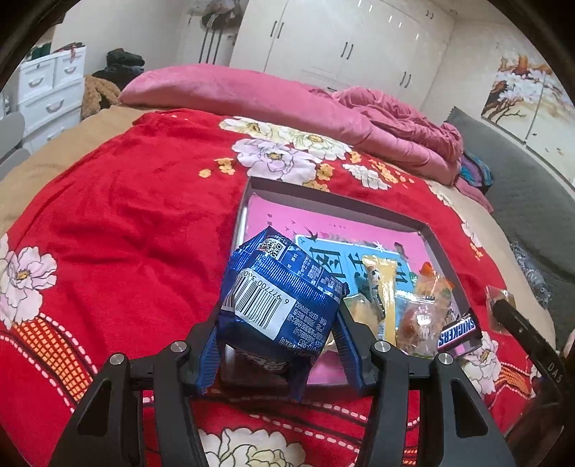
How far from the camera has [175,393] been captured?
0.05 meters

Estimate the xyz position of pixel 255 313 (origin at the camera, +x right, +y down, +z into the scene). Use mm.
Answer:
(-11, 28, 89)

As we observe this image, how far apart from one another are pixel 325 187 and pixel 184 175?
8.74 inches

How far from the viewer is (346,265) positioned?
0.24 metres

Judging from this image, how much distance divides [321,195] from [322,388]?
23.1 centimetres

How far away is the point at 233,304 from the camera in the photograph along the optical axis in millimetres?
88

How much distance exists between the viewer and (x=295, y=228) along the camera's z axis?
0.855 feet

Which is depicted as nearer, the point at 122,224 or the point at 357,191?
the point at 122,224

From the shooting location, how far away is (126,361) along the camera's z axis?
0.06m

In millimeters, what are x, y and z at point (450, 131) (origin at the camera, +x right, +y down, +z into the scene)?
(809, -556, 737)

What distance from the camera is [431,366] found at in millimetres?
63

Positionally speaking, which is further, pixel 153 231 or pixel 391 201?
pixel 391 201

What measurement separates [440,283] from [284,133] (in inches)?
17.37

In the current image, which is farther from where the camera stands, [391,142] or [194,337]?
[391,142]

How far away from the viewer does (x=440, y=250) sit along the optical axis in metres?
0.29

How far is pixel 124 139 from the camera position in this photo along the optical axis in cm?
28.7

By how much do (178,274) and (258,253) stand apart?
0.380ft

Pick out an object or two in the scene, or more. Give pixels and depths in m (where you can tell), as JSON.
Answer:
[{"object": "yellow stick pack", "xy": [383, 288], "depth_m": 0.184}, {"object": "red flowered blanket", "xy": [126, 216], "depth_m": 0.193}, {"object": "clear wrapped cake", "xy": [417, 323]}, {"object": "blue packet", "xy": [277, 302], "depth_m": 0.094}, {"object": "tray", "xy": [344, 211], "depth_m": 0.303}]
